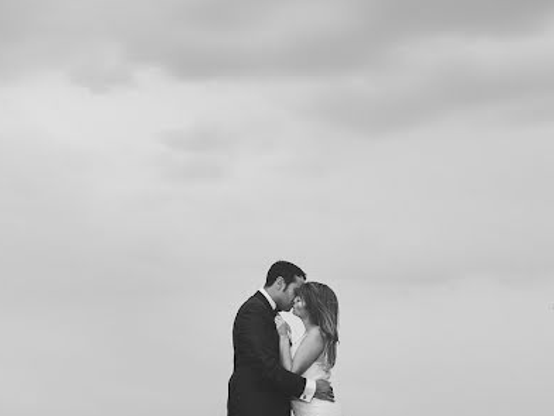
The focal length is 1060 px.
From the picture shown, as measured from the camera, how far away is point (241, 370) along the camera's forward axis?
9.56 m

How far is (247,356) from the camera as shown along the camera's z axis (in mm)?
9509

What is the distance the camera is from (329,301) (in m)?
9.83

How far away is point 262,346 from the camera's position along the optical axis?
9.52 m

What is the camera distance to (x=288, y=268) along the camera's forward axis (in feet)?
32.3

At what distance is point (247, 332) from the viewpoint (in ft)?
31.3
